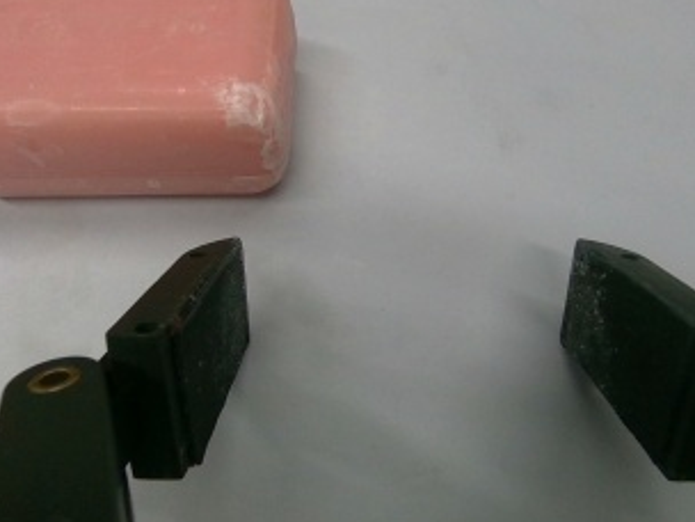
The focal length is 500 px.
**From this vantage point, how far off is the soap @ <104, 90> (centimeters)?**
about 9.9cm

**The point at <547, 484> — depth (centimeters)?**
about 9.2cm

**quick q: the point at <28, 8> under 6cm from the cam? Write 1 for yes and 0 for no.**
0

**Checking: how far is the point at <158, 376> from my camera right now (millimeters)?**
about 62mm

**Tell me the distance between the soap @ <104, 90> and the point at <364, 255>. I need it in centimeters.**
about 6.3cm

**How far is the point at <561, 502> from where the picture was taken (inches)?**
about 3.6in

